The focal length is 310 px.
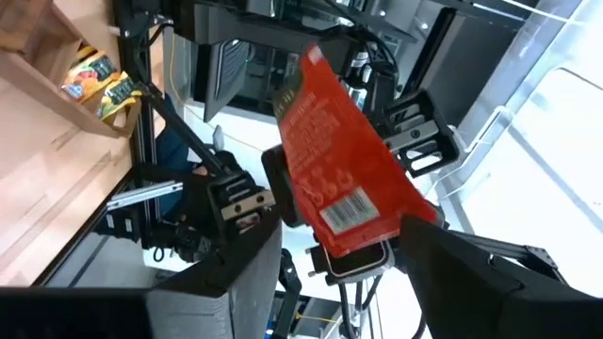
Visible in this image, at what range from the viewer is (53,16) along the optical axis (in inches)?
12.44

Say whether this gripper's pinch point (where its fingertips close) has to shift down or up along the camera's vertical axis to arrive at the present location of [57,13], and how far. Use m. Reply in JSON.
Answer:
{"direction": "up", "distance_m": 0.184}

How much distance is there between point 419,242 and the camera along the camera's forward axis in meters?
0.09

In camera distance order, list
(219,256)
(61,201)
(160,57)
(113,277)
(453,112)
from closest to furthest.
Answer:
1. (219,256)
2. (61,201)
3. (160,57)
4. (113,277)
5. (453,112)

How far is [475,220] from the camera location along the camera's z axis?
317.0 centimetres

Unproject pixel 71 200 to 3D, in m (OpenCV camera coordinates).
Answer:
(-0.377, 0.044, 0.486)

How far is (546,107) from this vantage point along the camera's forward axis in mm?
2579

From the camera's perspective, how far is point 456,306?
0.07 metres

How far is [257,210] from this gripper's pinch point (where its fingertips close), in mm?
144

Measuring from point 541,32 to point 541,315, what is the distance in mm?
3557

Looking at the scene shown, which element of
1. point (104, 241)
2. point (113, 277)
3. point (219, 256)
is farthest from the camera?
point (113, 277)

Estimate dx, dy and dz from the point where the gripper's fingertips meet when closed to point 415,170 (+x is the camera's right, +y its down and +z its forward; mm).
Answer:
(67, -20, 103)

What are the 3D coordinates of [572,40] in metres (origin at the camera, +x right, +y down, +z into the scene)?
(2.161, -1.065, 2.440)

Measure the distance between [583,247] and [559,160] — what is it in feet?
2.24

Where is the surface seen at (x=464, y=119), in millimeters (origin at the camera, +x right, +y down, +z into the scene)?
(1807, -604, 3421)

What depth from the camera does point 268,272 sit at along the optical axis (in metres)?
0.09

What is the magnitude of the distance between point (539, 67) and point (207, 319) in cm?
347.8

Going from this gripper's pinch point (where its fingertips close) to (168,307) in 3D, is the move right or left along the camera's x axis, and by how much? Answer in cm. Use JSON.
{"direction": "left", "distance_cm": 3.0}

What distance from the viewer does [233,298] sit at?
0.07m

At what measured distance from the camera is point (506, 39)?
291.5 cm

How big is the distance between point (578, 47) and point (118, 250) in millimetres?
4036

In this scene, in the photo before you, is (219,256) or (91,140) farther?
(91,140)

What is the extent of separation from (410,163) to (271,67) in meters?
3.19

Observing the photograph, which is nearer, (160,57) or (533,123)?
(160,57)

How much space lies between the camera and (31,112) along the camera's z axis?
37.0 cm

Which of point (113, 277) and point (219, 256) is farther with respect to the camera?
point (113, 277)

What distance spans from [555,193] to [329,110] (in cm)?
302.0
